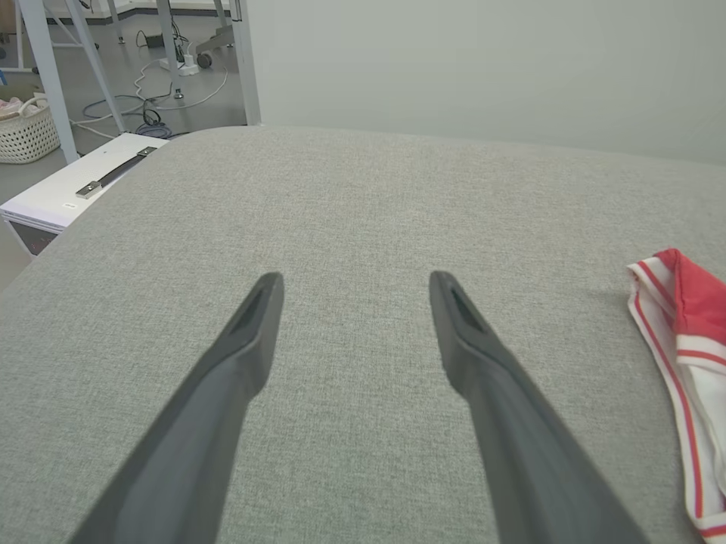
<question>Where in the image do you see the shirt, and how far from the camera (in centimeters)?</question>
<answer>712,318, 22.0 cm</answer>
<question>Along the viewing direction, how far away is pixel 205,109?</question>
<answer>about 143.8 cm</answer>
